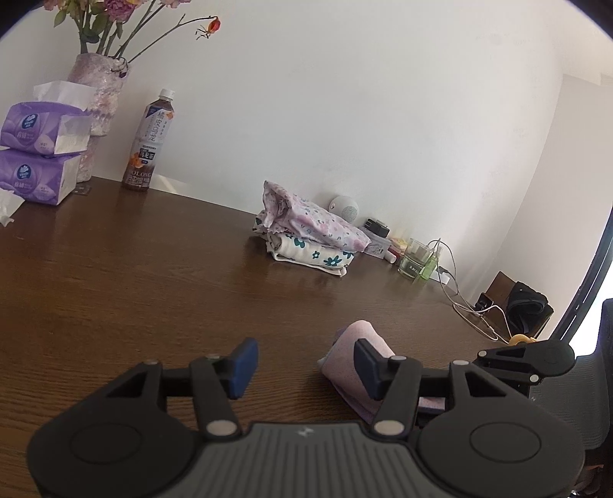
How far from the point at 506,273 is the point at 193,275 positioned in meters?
1.758

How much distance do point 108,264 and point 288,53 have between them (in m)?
0.598

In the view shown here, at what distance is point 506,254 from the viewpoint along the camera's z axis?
4.737 ft

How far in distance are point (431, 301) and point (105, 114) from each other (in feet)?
2.798

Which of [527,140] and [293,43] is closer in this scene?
[293,43]

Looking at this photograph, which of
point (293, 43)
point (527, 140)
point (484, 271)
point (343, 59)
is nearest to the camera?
point (293, 43)

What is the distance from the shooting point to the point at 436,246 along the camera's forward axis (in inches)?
38.42

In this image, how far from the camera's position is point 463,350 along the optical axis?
0.495 meters

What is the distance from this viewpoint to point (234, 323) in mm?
278

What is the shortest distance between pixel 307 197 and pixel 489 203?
1023 millimetres

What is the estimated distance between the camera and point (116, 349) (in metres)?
0.175

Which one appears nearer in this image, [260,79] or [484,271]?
[260,79]

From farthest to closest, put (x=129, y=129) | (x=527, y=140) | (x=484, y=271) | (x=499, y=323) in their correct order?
(x=484, y=271) > (x=527, y=140) > (x=499, y=323) > (x=129, y=129)

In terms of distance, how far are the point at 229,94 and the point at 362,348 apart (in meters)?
0.619

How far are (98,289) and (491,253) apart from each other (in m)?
1.795

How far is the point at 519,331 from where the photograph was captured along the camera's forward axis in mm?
1085

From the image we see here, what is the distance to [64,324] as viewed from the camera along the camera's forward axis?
0.528ft

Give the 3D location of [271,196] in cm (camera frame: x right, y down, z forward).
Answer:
(-6.1, -14.1, 47.7)

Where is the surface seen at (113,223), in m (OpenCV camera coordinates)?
(-0.274, -0.077, 0.332)

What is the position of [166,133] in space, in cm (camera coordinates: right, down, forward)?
(-28.1, -28.9, 47.0)

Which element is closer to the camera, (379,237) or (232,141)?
(232,141)

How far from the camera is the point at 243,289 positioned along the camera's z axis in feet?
1.126

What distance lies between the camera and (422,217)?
1006 millimetres
